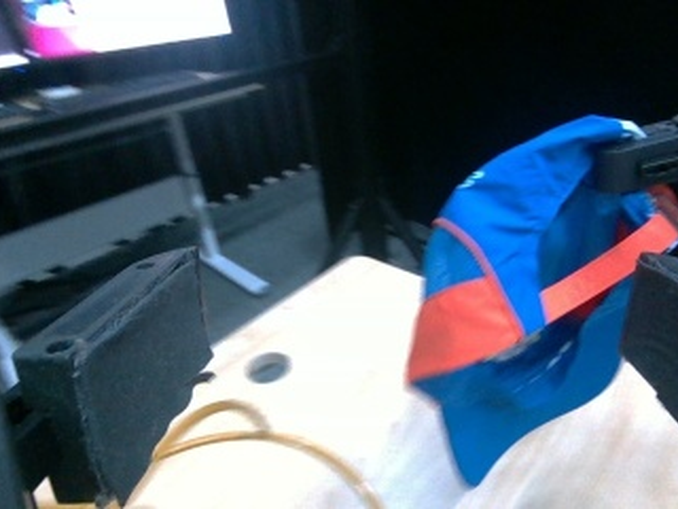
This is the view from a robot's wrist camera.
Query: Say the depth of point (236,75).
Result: 4.1 ft
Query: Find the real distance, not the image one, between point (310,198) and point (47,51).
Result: 4.3 ft
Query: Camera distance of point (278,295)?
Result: 5.6 ft
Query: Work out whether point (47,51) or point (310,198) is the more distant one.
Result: Point (310,198)
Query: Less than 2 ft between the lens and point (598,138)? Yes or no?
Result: Yes
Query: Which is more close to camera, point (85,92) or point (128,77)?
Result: Point (85,92)
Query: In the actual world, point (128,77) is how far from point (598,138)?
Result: 6.2 ft
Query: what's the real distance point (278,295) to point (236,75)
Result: 2.6 ft
